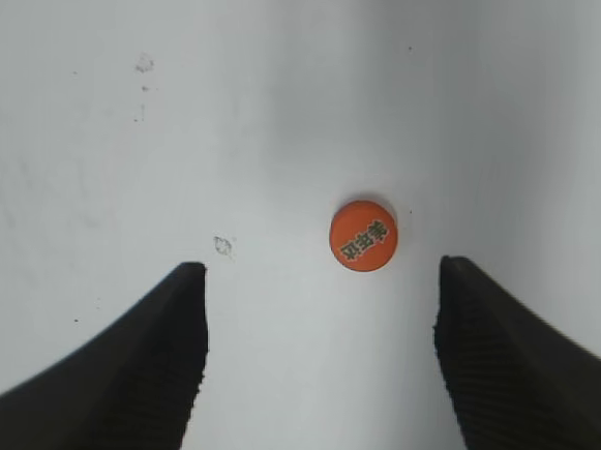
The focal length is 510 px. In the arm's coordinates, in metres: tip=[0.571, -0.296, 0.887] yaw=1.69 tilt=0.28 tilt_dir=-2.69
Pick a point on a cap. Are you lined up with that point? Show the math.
Cap: at (362, 233)
Where the gripper would land: (340, 217)
Offset right in the picture: about 0.009 m
Offset up in the picture: about -0.007 m
Picture right, in the arm's axes = (cos(yaw), sin(yaw)) = (cos(1.69), sin(1.69)) = (-0.119, 0.993)
Picture up, in the arm's axes = (-sin(yaw), cos(yaw)) = (-0.993, -0.119)
Move = offset right * picture right + offset up * picture up = 0.009 * (-0.119, 0.993) + (-0.007) * (-0.993, -0.119) = (0.006, 0.010) m
Goal = tip + move = (0.571, -0.296) + (0.006, 0.010) = (0.577, -0.286) m
Length of the move = sqrt(0.006^2 + 0.010^2) = 0.012 m
Lined up (within 0.02 m)? 0.012 < 0.02, so yes
